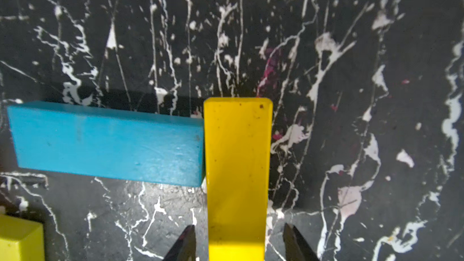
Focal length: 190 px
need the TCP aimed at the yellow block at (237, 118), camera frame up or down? up
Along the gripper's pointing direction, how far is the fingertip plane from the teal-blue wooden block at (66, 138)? 0.013 m
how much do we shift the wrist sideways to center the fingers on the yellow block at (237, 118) 0.003 m to the left
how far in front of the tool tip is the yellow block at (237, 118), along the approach 0.011 m
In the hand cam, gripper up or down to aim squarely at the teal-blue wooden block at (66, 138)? up
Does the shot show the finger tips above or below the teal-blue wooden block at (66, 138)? below
